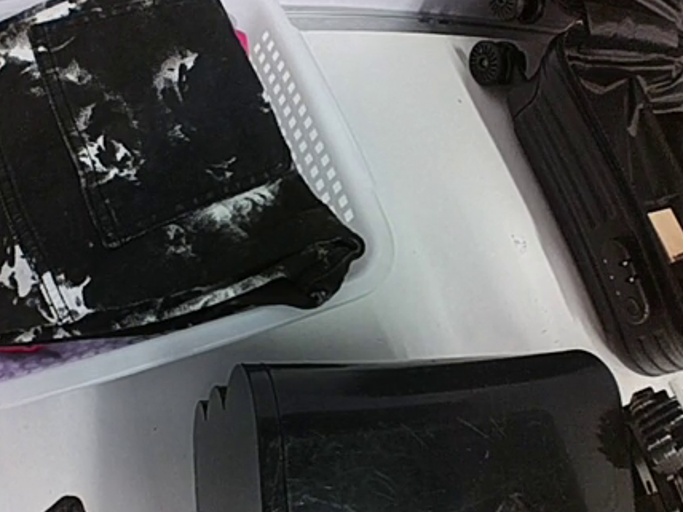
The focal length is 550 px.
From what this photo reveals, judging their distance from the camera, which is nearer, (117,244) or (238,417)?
(238,417)

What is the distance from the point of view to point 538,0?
20.08 inches

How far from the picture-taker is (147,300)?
0.271 metres

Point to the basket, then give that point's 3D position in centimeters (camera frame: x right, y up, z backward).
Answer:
[327,149], at (-0.9, 7.0, -35.2)

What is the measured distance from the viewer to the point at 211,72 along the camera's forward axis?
12.62 inches

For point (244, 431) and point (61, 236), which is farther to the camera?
point (61, 236)

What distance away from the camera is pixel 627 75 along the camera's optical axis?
64.0cm

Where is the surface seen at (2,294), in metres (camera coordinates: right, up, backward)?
(-0.166, -0.019, -0.232)

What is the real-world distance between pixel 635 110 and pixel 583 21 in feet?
0.657

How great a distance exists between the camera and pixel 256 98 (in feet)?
1.087

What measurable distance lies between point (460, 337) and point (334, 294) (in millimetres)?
194

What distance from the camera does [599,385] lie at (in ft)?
0.816

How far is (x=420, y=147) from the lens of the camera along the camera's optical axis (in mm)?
520

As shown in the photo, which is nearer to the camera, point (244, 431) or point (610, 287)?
point (244, 431)

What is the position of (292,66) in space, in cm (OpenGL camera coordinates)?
(-3.3, 13.3, -36.5)

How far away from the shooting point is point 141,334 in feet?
0.913

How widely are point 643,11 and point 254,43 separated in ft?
1.742

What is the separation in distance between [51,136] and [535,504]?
0.317 m
